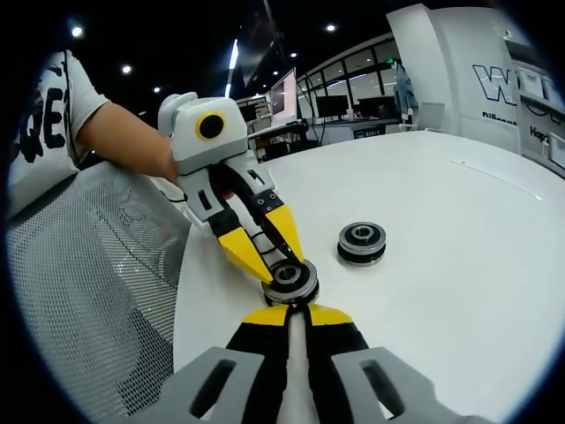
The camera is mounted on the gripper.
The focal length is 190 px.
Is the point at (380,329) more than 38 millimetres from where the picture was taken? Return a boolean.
true
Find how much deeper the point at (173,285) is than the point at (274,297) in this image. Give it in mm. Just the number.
64
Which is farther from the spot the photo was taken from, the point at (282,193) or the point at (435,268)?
point at (282,193)
